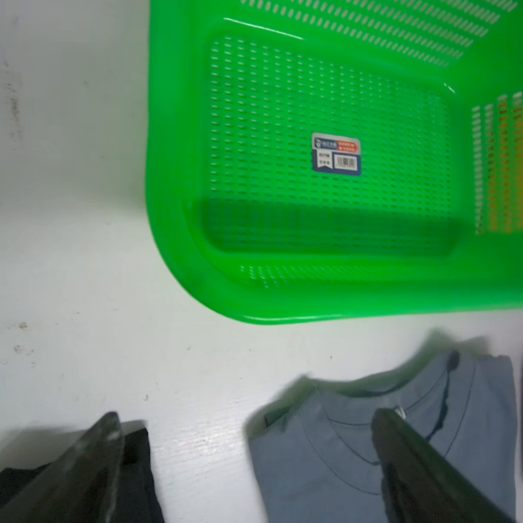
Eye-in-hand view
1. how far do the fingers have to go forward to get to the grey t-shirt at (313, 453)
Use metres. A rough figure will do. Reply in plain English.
For the fingertips to be even with the grey t-shirt at (313, 453), the arm must advance 0.09 metres.
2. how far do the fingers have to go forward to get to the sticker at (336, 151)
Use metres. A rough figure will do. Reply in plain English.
For the fingertips to be even with the sticker at (336, 151), the arm must advance 0.24 metres.
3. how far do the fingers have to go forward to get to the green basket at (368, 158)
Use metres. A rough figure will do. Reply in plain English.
For the fingertips to be even with the green basket at (368, 158), the arm must advance 0.25 metres.
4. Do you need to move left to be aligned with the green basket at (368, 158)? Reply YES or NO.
NO
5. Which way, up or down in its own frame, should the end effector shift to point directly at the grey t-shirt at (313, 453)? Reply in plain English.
In the tool frame, pointing straight at the grey t-shirt at (313, 453) requires the gripper to move down.
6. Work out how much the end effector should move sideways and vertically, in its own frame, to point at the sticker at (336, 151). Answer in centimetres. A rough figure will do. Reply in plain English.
In the gripper's own frame, pointing the fingers straight at the sticker at (336, 151) calls for a shift of 8 centimetres right and 5 centimetres up.
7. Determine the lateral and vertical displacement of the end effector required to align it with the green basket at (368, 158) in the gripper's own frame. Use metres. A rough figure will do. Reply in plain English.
To center the green basket at (368, 158) on the tool axis, the gripper moves 0.12 metres right and 0.04 metres up.
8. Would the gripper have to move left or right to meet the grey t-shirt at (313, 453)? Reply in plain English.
For alignment with the grey t-shirt at (313, 453), the direction of travel is right.
